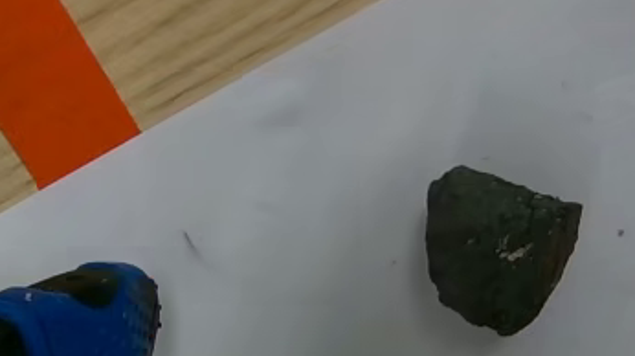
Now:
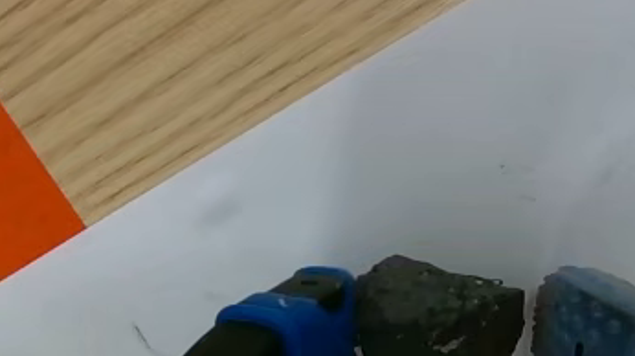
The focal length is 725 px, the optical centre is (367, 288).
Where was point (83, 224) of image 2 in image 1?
[138, 128]
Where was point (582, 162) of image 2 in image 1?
out of view
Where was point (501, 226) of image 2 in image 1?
[559, 143]
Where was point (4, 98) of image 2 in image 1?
out of view
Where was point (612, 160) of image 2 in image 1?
out of view
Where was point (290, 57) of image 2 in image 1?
out of view
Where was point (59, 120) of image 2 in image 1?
[119, 16]
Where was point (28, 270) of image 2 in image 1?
[77, 174]
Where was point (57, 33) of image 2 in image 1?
out of view
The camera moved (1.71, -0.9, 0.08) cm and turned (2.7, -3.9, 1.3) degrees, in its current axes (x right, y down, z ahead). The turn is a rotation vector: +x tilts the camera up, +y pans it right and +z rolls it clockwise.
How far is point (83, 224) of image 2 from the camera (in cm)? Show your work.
Match in image 1: (138, 128)
Lens distortion: small
Without the rotation = (138, 128) rotated by (-2.7, 3.9, -1.3) degrees = (190, 171)
Parallax in x = 190 - 83 = 107 px
Pixels from centre = 190 - 367 = -177 px
Depth = (focal length * move right - pixels from centre * move ahead) / parallax = (725 * 1.71 - (-177) * 0.08) / 107 = (1239.75 - (-14.16)) / 107 = 1253.91 / 107 = 11.7 cm
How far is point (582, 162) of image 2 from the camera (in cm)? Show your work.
Match in image 1: out of view, so can't triangulate
Depth: about 11.2 cm
